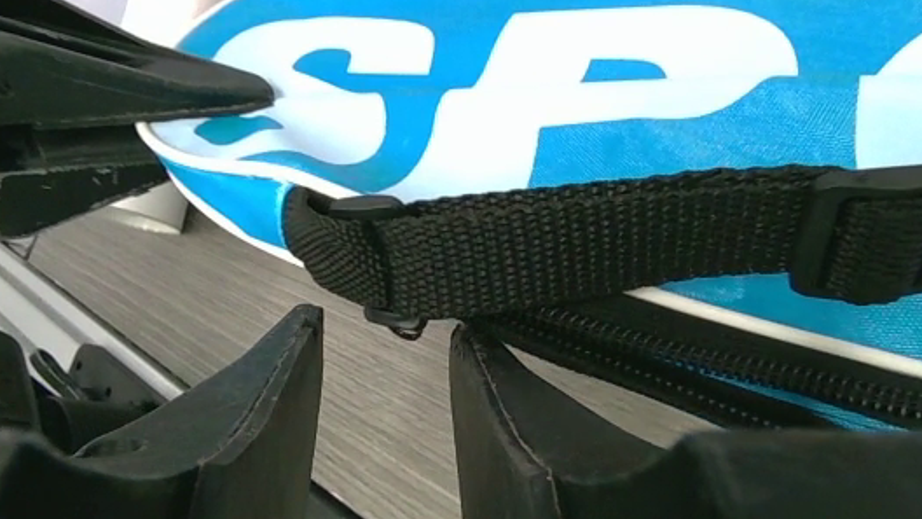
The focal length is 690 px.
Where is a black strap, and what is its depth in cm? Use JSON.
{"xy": [584, 250], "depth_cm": 11.5}
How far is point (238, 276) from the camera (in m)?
0.39
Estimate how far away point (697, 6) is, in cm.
17.7
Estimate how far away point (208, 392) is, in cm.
9.9
